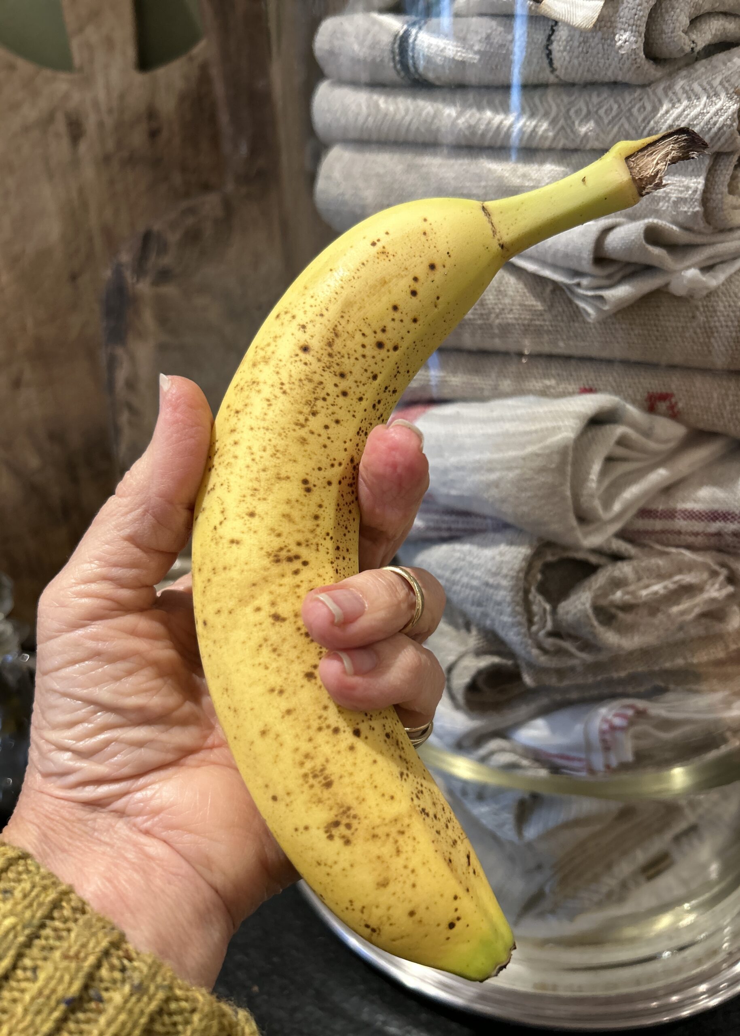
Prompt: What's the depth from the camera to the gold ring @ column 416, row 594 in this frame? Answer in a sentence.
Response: The distance between the lens and the gold ring @ column 416, row 594 is 233 mm.

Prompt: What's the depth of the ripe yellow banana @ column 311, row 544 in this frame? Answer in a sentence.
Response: The distance between the lens and the ripe yellow banana @ column 311, row 544 is 217 mm.

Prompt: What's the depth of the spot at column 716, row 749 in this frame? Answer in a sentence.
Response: The distance between the lens and the spot at column 716, row 749 is 313 mm.

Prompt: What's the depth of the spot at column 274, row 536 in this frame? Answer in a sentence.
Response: The distance between the lens and the spot at column 274, row 536 is 210 mm.

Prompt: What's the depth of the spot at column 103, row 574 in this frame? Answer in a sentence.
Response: The distance between the lens and the spot at column 103, row 574 is 259 mm.

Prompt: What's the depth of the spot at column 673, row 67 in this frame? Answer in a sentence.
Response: The distance between the lens and the spot at column 673, row 67 is 241 mm.

